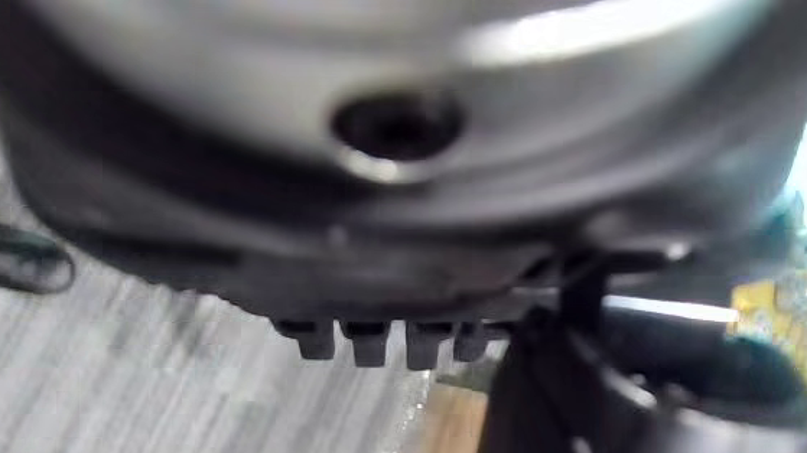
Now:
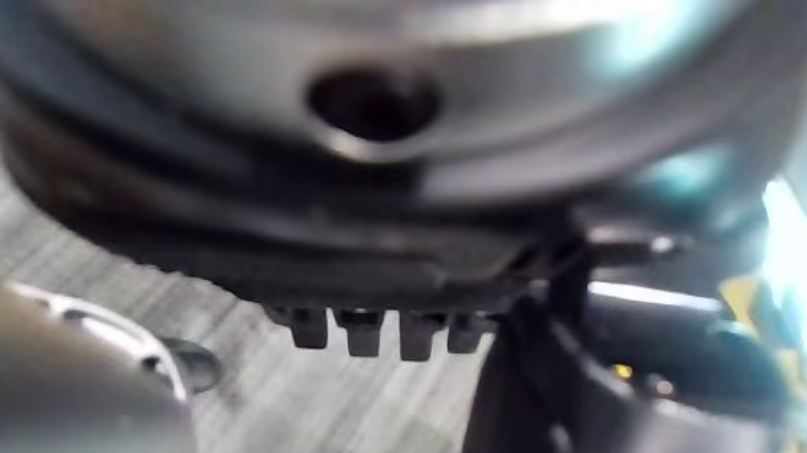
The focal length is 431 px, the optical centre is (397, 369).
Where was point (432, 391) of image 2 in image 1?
hidden
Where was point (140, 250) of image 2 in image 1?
on the gripper
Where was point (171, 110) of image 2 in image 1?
on the gripper
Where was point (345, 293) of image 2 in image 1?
on the gripper
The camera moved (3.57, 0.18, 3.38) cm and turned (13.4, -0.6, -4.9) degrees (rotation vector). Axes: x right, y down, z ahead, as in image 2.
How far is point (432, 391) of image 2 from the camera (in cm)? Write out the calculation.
Same point in image 1: hidden, so can't triangulate
Depth ≈ 77.9 cm
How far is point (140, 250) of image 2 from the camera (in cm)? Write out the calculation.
Same point in image 1: it moves with the camera, so can't triangulate
Depth ≈ 5.7 cm
